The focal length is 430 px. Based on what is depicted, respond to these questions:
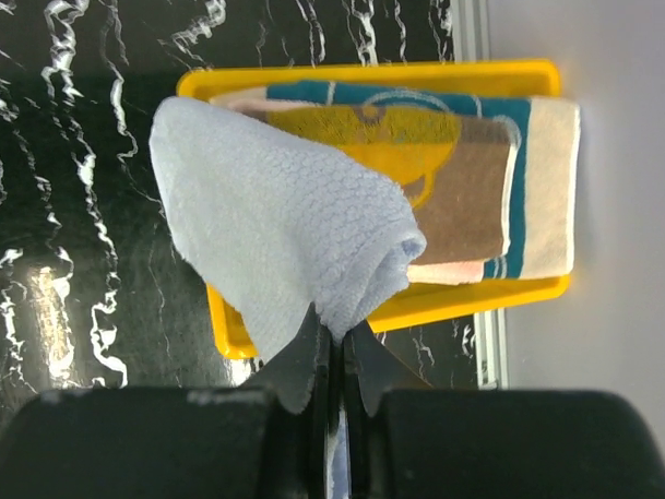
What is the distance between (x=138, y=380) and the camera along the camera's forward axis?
16.56 inches

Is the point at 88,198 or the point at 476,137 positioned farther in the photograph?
the point at 88,198

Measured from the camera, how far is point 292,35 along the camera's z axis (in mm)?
428

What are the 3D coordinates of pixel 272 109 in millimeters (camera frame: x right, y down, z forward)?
(-48, -112, 344)

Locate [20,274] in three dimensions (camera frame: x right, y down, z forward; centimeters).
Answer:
(-28.2, 2.3, 38.8)

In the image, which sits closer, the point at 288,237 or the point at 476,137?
the point at 288,237

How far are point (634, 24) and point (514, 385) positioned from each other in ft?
1.440

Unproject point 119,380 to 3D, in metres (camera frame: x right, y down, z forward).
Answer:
(-0.207, 0.128, 0.416)

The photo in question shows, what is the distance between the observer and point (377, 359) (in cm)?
9.1

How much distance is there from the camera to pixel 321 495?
7.1cm

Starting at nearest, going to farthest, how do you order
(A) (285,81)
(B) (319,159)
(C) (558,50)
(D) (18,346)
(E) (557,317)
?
(B) (319,159), (A) (285,81), (D) (18,346), (C) (558,50), (E) (557,317)

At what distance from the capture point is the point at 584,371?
0.455m

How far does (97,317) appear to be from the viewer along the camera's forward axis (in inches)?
16.03

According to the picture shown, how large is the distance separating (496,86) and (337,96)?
0.176m

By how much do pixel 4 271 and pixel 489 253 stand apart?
0.433m

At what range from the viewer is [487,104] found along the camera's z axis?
0.400m

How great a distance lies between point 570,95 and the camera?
0.423 metres

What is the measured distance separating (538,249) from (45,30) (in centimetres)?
50.3

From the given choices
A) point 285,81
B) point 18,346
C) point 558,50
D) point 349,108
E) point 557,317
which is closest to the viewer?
point 349,108

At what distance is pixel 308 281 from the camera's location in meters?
0.138

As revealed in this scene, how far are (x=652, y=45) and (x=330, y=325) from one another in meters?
0.390

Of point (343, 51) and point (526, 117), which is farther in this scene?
point (343, 51)

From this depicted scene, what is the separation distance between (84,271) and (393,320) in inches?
11.60
